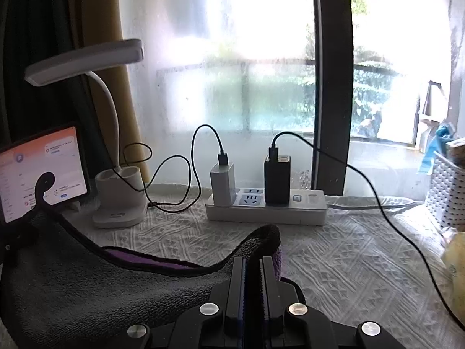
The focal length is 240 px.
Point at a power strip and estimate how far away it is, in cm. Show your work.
Position in the image: (306, 208)
Edge pixels: (205, 203), (326, 208)
Span in the image = sqrt((326 - 205)**2 + (208 - 203)**2) = 121 px
Physical span ~ 19.0 cm
Depth = focal length * physical span / span in the image = 240 * 19.0 / 121 = 37.7 cm
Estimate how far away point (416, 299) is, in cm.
20.1
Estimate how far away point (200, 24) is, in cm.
41.7
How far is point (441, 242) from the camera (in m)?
0.27
